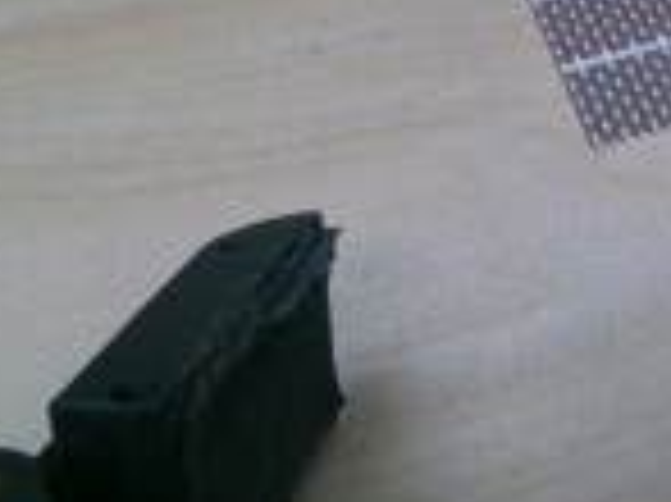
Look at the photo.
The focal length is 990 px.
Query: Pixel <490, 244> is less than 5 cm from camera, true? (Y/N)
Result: N
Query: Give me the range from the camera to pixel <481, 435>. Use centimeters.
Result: 10.5 cm
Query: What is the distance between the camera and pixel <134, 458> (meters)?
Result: 0.068 m
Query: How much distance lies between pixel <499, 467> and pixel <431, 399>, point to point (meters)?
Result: 0.011 m
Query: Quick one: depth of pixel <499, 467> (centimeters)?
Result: 10.3 cm
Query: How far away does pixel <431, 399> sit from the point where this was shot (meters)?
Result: 0.108 m
